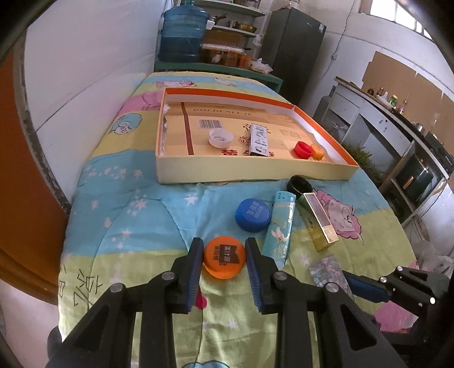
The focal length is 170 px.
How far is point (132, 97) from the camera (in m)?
0.308
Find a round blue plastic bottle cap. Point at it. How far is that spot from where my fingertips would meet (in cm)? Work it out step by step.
Where the fingertips would meet: pixel (224, 242), depth ≈ 13.1 cm
Round blue plastic bottle cap: pixel (252, 215), depth ≈ 14.2 cm
Ahead = object depth − fingertip depth = 14.2 − 13.1 = 1.1 cm
Right of the fingertips ≈ 2.4 cm
Down from the fingertips ≈ -2.0 cm
Total distance = √(ahead² + right² + down²) = √(1.1² + 2.4² + (-2.0)²) = 3.3 cm
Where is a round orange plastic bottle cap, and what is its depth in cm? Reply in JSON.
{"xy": [224, 256], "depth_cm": 11.3}
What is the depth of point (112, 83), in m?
0.210
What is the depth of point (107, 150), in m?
0.175
